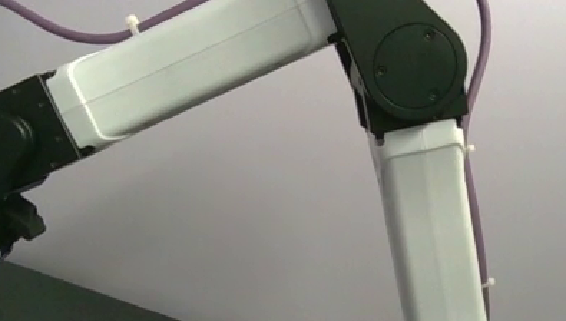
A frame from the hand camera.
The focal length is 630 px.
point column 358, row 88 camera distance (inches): 15
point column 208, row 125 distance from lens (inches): 32
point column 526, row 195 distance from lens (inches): 29
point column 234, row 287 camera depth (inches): 32
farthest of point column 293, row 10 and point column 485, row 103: point column 485, row 103
